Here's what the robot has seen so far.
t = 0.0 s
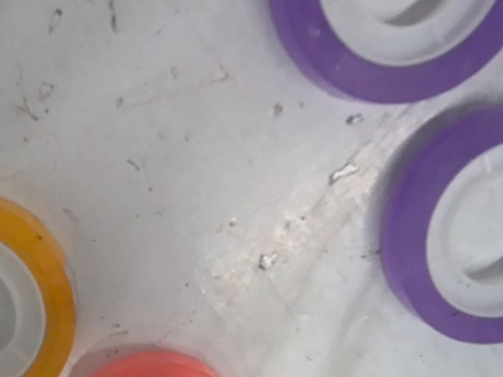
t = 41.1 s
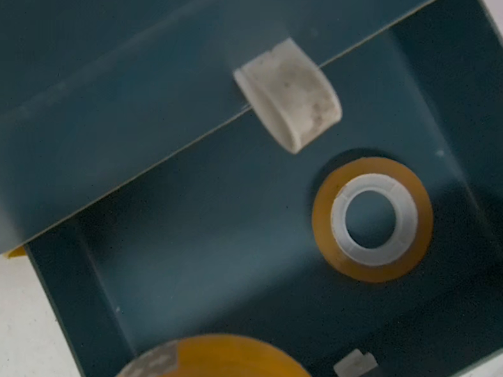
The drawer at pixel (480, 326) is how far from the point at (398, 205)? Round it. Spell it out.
Six centimetres
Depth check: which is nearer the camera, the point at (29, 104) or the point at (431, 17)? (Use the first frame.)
The point at (29, 104)
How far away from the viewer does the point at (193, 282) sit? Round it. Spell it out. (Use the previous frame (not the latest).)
Twelve centimetres
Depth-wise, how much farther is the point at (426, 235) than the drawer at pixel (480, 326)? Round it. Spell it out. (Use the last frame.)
Three centimetres
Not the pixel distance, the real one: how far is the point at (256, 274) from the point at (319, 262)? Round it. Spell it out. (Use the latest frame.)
Three centimetres
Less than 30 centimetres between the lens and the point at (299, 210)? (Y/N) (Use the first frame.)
Y
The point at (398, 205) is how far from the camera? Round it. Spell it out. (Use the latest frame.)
Twenty-one centimetres
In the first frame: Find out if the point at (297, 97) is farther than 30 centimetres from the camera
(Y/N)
N
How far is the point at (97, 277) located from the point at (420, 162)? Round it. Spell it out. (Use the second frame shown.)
Sixteen centimetres
